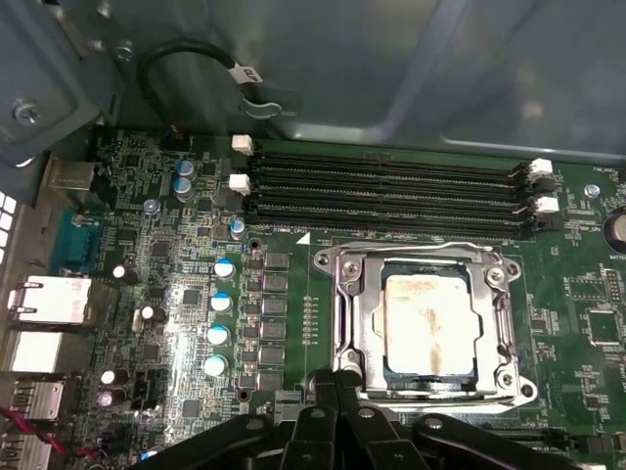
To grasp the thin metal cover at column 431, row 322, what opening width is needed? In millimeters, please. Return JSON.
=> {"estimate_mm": 44}
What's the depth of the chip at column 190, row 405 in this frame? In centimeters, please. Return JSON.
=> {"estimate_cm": 16.0}
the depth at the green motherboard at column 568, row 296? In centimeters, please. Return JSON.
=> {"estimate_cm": 19.1}
